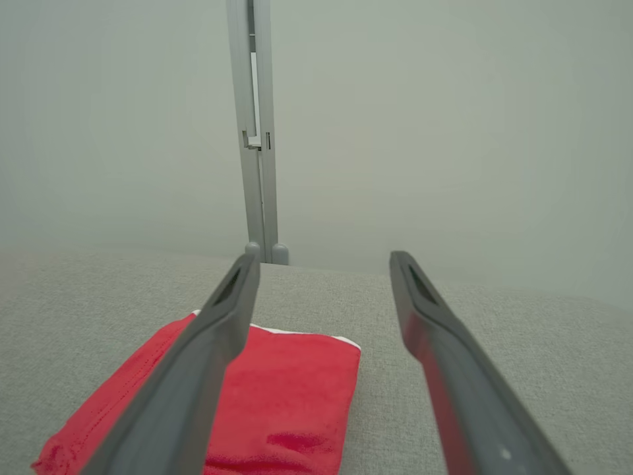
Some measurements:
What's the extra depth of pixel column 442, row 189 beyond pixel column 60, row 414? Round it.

My estimate is 44 centimetres.

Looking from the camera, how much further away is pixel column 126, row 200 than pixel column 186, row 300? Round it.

Depth difference is 43 centimetres.

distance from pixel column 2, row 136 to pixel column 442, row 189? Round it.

About 105 centimetres apart.

